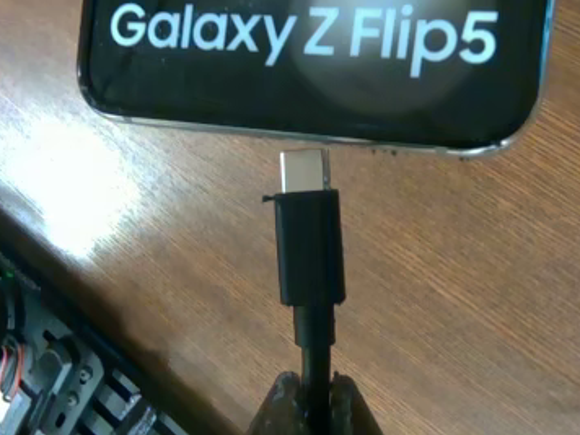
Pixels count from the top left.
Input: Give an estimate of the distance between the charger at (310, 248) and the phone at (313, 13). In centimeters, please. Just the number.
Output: 3.6
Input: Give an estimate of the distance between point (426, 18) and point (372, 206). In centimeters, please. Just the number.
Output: 23.0
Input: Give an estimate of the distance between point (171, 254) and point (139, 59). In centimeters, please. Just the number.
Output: 27.6
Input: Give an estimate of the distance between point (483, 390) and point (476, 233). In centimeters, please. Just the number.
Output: 8.3
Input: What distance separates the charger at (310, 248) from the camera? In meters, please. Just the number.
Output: 0.087
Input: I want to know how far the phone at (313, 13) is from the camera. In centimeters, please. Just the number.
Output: 7.7
